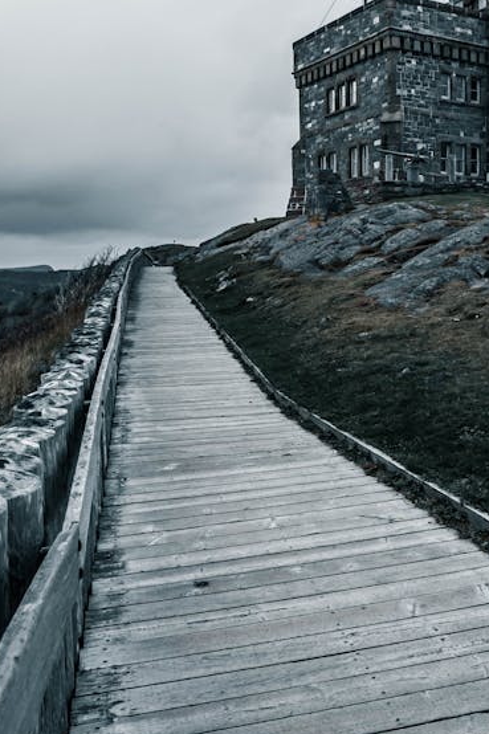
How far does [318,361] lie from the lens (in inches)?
479

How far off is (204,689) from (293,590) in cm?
108

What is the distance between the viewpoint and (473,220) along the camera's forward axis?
20398mm

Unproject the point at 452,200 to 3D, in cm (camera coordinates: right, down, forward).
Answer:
(842, -675, 2745)

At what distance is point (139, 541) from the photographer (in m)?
5.46

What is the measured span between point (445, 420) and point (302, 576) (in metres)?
3.94

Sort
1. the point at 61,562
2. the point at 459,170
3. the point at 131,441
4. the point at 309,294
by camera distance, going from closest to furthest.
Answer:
the point at 61,562 → the point at 131,441 → the point at 309,294 → the point at 459,170

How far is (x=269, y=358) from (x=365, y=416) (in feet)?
14.6

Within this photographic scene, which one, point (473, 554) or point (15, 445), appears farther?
point (473, 554)

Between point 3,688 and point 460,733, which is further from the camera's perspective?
point 460,733

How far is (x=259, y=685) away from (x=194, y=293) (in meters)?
20.6

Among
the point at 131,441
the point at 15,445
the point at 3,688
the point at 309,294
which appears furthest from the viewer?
the point at 309,294

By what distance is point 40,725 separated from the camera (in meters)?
2.76

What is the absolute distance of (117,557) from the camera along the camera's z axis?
204 inches

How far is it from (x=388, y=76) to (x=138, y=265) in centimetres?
1474

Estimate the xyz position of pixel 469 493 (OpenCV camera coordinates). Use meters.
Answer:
(1.93, 1.06, 6.04)

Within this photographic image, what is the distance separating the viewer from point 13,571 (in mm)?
3024

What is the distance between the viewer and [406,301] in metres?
14.6

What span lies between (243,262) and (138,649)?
23.5 metres

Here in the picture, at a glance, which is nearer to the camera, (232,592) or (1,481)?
(1,481)

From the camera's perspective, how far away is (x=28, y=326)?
20.2 m

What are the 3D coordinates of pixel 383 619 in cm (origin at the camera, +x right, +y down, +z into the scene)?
(81, 142, 418)

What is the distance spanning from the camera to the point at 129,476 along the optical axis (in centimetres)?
695
